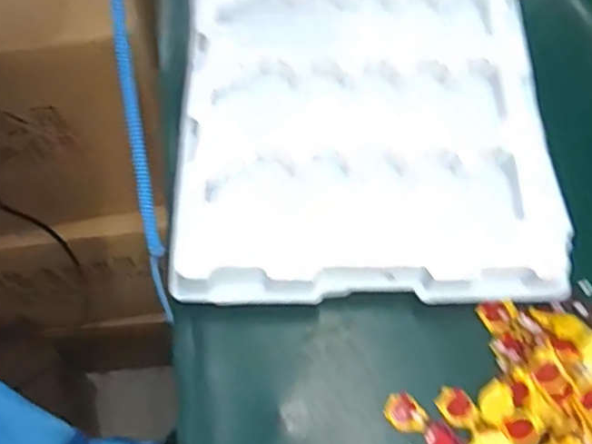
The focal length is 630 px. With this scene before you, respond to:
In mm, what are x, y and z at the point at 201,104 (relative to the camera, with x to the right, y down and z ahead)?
(-66, -83, 447)

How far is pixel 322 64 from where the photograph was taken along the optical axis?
1.524 feet

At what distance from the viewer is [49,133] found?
53.3 cm

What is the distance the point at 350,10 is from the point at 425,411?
0.297 metres

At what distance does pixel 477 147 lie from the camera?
430 millimetres

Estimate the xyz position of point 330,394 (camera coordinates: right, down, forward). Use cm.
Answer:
(2.2, 10.9, 39.9)

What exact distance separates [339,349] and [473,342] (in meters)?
0.088

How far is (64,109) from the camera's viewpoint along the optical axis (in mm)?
513

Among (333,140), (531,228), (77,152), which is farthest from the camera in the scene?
(77,152)

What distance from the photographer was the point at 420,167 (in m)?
0.430

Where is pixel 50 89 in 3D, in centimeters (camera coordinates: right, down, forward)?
(-19.0, -10.3, 49.6)

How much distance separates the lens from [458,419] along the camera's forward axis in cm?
38.5

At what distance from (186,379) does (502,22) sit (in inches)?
13.60

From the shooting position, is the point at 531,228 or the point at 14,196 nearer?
the point at 531,228

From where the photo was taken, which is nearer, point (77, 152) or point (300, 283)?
point (300, 283)

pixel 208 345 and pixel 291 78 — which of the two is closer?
pixel 208 345

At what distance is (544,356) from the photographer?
38.5cm

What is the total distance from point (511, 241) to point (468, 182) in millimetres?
52

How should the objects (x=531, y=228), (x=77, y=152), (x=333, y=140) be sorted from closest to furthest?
(x=531, y=228) < (x=333, y=140) < (x=77, y=152)

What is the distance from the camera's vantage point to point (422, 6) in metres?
0.482

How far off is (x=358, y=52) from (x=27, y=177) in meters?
0.316

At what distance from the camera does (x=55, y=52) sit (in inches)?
18.20

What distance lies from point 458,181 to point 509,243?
0.057 m
